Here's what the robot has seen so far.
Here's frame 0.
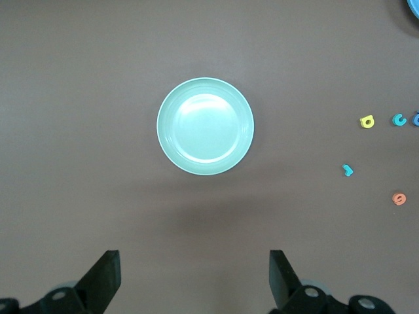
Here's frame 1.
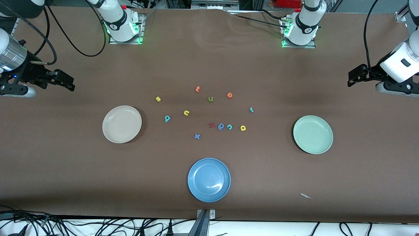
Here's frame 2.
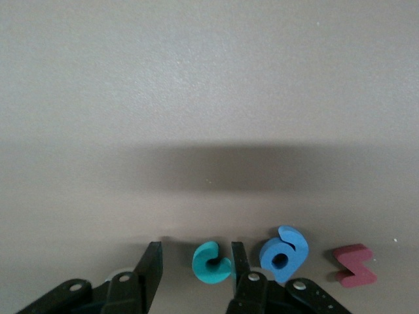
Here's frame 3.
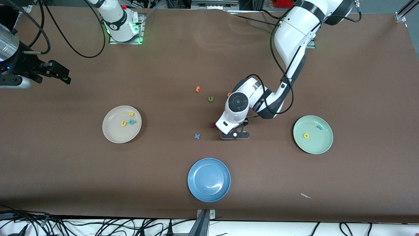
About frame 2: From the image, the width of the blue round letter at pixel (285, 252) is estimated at 3.2 centimeters.
